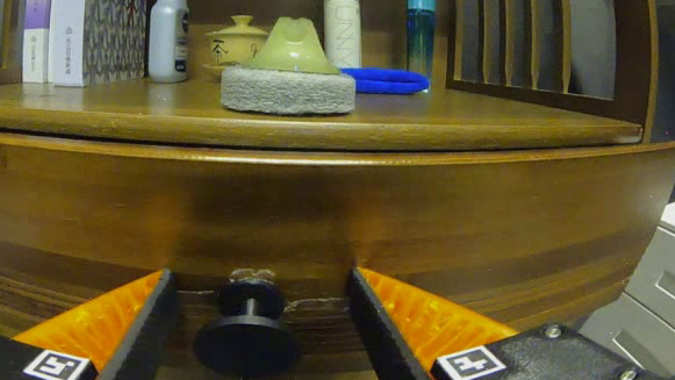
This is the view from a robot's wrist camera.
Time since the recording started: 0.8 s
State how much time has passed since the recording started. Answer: 0.8 seconds have passed since the recording started.
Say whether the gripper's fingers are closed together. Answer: No, they are open.
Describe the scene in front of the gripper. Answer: A brown wooden piece of furniture with a dark round knob on its front fills most of the view, and the gripper's two orange-and-black fingers are open on either side of the knob. On the shelf above are a scrubbing block with a green handle, a lidded yellowish cup, several bottles, a blue item and some book-like or boxed items on the left.
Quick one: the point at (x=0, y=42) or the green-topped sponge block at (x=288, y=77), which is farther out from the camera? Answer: point at (x=0, y=42)
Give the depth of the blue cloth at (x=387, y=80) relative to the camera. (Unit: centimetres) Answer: 35.1
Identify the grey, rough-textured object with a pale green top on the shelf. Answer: It looks like a scrubbing sponge or brush with a green plastic handle.
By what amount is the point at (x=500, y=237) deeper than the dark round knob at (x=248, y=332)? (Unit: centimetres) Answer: 5.4
